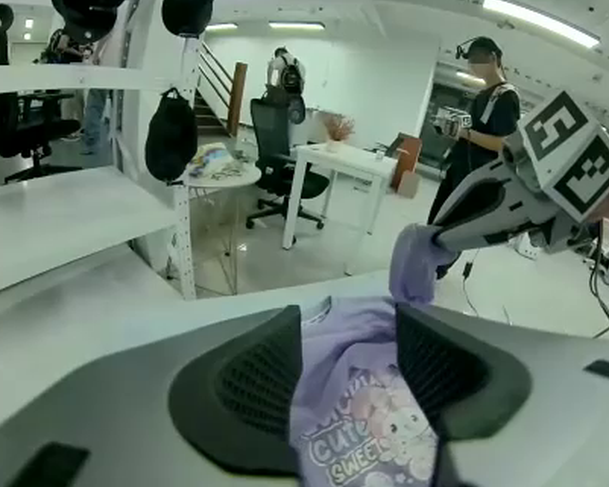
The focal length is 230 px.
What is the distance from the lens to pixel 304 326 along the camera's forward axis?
406mm

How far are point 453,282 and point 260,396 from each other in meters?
1.963

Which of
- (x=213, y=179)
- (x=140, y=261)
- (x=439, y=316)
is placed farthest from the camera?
(x=140, y=261)

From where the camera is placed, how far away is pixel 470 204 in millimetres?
215

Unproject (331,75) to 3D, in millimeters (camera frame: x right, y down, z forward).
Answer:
(409, -3042, 3415)

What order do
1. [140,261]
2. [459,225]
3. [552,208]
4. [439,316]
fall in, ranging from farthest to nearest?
[140,261]
[459,225]
[552,208]
[439,316]

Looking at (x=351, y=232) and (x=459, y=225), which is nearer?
(x=459, y=225)

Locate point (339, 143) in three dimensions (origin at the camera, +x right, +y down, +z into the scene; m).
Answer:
(0.214, -0.642, 1.356)

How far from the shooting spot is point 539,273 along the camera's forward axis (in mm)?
1841

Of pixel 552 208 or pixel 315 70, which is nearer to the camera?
pixel 552 208

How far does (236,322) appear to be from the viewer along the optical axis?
0.099 metres

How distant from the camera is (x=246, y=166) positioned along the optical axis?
1.018 meters

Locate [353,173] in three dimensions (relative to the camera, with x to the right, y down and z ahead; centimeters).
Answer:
(27.6, -40.0, 124.8)

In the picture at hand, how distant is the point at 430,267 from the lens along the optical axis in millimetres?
227

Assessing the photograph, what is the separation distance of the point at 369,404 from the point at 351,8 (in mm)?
4512

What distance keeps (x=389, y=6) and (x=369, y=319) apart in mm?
3905

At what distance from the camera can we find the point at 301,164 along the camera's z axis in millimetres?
1370

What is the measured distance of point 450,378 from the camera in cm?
7.4

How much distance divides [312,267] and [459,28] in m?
3.870

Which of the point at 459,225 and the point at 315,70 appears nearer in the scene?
the point at 459,225

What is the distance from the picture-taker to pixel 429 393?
0.088m

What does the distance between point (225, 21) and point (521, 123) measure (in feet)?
20.529

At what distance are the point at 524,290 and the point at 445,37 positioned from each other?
3.918 meters
